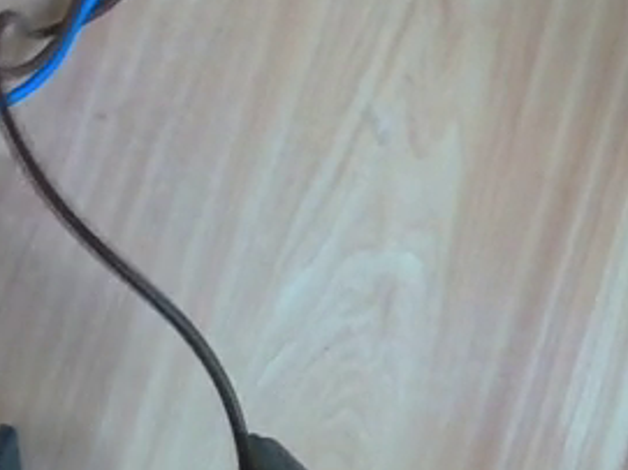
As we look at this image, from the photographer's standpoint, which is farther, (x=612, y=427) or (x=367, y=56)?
(x=612, y=427)

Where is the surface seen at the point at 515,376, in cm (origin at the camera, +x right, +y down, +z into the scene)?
(4.6, 3.4, 24.7)

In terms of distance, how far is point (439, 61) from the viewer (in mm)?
222

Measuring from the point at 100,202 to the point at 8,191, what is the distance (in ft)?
0.06

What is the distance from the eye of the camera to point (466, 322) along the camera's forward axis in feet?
0.77

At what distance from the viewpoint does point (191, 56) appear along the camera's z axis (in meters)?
0.18

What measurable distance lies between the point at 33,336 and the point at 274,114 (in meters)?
0.06

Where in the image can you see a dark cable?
(170, 316)

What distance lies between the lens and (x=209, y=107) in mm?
185

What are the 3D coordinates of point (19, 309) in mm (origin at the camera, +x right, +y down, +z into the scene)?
(-49, 12, 162)

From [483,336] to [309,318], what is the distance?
0.05m

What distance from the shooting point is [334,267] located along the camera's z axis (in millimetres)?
207

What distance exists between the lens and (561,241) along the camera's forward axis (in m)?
0.25

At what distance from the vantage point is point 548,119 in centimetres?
24.7

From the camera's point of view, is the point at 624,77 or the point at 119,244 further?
the point at 624,77

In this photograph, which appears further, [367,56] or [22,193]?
[367,56]

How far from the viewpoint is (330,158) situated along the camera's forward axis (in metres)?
0.20

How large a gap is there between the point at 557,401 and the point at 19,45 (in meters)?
0.16
